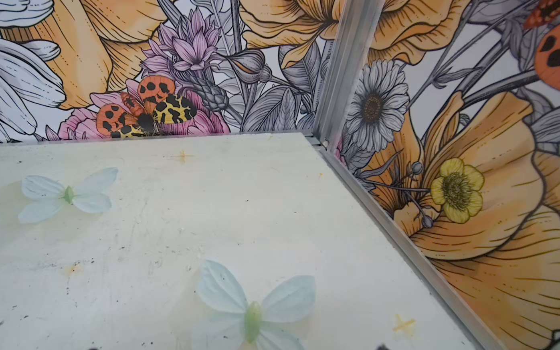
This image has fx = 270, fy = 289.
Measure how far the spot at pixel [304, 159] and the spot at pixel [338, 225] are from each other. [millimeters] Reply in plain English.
The distance separating the spot at pixel [304, 159] and the spot at pixel [338, 225] is roughly 128 millimeters.
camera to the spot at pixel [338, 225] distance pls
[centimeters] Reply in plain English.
In camera coordinates, the spot at pixel [338, 225] has a depth of 31.0 centimeters.
